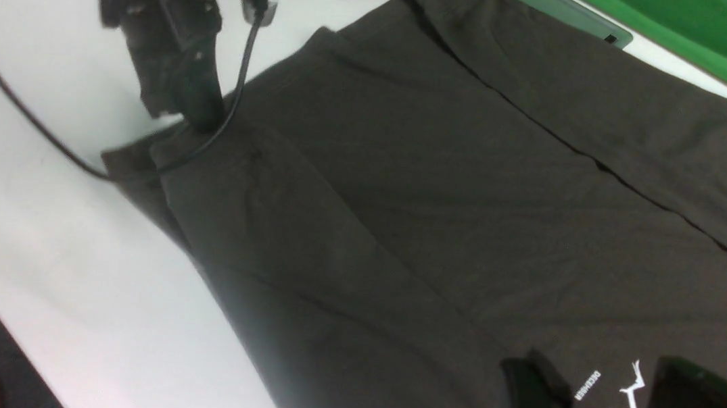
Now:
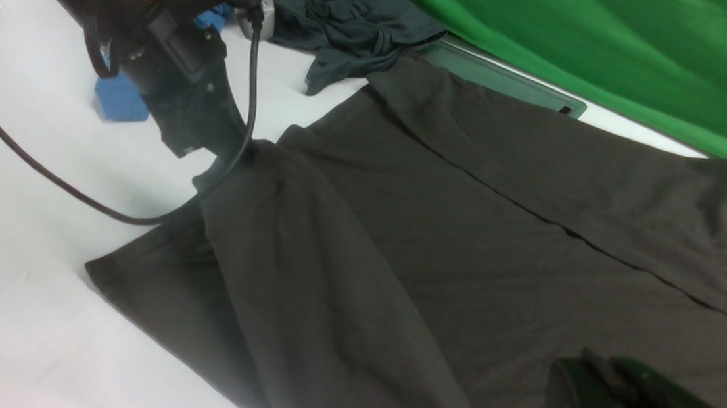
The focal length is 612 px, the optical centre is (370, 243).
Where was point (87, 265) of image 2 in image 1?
[103, 154]
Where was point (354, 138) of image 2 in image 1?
[385, 48]
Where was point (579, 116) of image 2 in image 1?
[624, 47]
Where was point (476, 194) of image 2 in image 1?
[508, 118]
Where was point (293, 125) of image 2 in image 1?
[322, 28]
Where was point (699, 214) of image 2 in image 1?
out of view
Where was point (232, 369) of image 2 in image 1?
[245, 271]
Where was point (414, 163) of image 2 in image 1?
[446, 80]
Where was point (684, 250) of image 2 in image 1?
[717, 195]
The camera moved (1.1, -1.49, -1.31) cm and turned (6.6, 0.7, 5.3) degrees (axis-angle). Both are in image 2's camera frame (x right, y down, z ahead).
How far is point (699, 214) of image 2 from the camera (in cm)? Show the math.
In image 1: out of view, so can't triangulate
Depth: about 62.0 cm
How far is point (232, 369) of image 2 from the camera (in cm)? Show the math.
In image 1: (245, 271)
Lens distortion: small
Corrected for the turn = (245, 271) rotated by (-6.6, -0.7, -5.3) degrees = (242, 354)
Shift in y = 354 - 369 = -15 px
Pixels from centre = 354 - 243 = 111 px
Depth = (focal length * move down - pixels from centre * move ahead) / shift = (612 * (-1.49) - 111 * (-1.31)) / (-15) = (-911.88 - (-145.41)) / (-15) = -766.47 / (-15) = 51.1 cm
